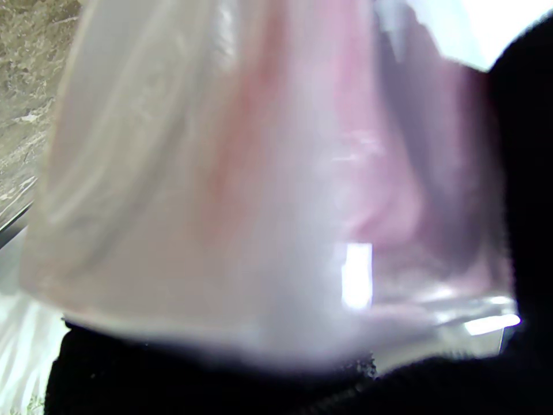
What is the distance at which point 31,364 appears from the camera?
0.446m

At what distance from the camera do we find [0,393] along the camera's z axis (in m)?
0.423

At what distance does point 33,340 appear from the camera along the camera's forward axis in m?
0.454

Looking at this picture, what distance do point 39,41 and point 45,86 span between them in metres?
0.052

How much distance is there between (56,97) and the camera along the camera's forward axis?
27.3 centimetres

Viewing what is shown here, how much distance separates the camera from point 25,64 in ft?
0.691

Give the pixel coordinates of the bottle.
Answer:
[265, 190]

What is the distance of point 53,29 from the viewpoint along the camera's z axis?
0.207m

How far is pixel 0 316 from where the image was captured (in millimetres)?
440

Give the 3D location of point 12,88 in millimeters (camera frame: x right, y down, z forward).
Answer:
(-191, -86, 219)

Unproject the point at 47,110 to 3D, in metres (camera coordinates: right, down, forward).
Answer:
(-0.209, -0.088, 0.278)

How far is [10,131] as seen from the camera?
256mm
